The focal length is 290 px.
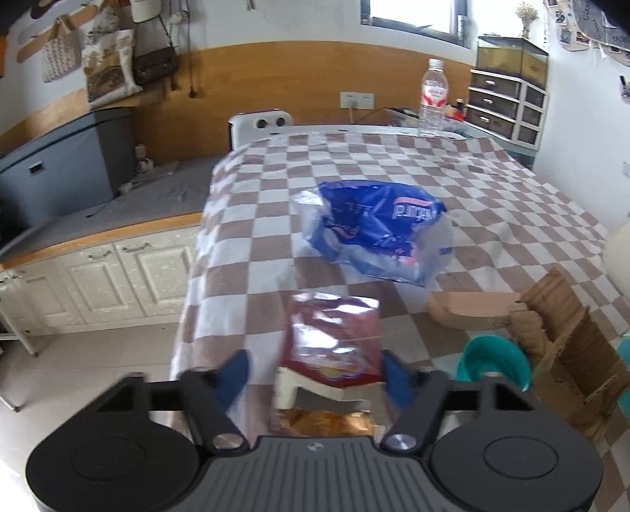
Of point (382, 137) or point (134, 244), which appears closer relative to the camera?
point (382, 137)

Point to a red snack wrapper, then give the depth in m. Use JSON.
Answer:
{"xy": [335, 343], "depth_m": 0.132}

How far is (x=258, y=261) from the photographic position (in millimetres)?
248

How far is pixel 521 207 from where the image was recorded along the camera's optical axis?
0.364 m

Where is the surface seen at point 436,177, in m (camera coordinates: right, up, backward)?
(0.196, 0.178, -0.422)

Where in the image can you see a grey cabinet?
(59, 166)

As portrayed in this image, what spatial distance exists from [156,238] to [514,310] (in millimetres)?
997

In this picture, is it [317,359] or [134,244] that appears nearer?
[317,359]

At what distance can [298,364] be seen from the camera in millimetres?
125

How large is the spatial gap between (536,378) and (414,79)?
60.71 inches

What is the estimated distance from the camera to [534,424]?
5.6 centimetres

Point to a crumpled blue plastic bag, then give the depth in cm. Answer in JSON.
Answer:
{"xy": [378, 232], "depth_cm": 23.7}

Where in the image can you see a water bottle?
[433,99]

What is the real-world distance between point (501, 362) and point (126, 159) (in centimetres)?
141.9

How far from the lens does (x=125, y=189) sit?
97.0 cm

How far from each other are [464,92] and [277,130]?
3.740 ft

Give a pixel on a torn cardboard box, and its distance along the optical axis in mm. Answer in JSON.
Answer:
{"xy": [551, 335], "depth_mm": 140}

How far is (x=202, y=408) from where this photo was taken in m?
0.074

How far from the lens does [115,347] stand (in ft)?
3.445

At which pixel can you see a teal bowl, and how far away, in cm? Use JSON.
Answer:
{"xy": [492, 362], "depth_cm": 15.8}

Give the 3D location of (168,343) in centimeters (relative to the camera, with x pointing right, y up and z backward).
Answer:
(-59.2, -22.6, -108.0)

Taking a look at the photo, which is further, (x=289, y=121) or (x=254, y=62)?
(x=254, y=62)

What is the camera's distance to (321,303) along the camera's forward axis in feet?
0.497
